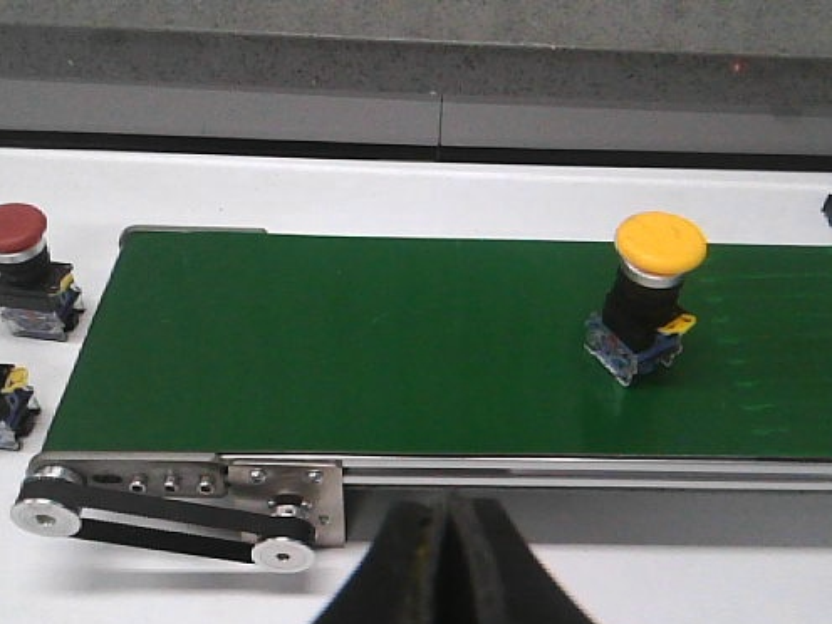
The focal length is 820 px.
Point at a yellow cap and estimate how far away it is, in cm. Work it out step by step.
Pixel: (665, 244)
Edges: (615, 233), (705, 253)
Apparent size = sqrt((705 - 615)^2 + (253 - 233)^2) = 92 px
Real size ≈ 3.7 cm
Depth = focal length * real size / apparent size = 820 * 3.7 / 92 = 33.0 cm
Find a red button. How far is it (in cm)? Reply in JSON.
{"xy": [9, 227], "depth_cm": 43.6}
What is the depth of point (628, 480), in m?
0.36
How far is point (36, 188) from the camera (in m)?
0.58
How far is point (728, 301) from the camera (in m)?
0.43
